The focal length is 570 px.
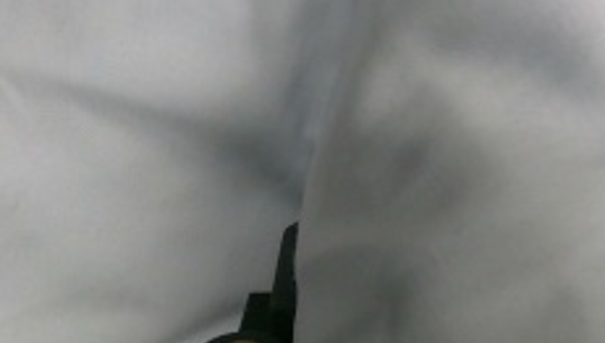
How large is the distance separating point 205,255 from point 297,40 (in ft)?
0.17

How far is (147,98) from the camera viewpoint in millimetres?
123

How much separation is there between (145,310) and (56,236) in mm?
25

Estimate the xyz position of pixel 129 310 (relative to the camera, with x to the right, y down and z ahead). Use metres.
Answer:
(-0.039, 0.031, 0.129)

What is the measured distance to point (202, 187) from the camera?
0.13m

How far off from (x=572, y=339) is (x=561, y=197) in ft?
0.05

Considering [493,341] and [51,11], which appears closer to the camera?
[493,341]

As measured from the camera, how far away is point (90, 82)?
12.4 centimetres

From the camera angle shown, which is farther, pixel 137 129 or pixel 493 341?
pixel 137 129

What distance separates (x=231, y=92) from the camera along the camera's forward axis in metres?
0.12

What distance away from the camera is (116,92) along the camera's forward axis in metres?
0.12

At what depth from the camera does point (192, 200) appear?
5.05 inches

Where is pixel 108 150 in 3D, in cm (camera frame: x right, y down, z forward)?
(-4.1, -0.4, 12.6)

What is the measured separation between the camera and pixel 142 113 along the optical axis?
0.408 ft

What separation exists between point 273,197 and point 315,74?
2.9 cm

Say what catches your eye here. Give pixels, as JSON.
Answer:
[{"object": "cloth", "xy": [467, 176]}]

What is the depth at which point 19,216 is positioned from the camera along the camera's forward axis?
12.7 cm
